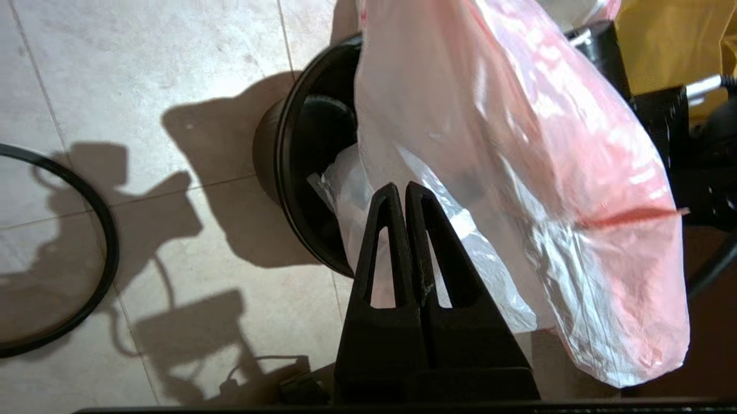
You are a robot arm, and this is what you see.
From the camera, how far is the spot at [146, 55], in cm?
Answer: 47.9 centimetres
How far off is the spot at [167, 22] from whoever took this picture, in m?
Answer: 0.484 metres
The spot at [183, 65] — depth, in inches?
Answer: 19.7 inches
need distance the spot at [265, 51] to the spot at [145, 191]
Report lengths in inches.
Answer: 10.1 inches
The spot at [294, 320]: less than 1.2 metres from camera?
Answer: yes
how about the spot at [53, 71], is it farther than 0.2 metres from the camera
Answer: yes
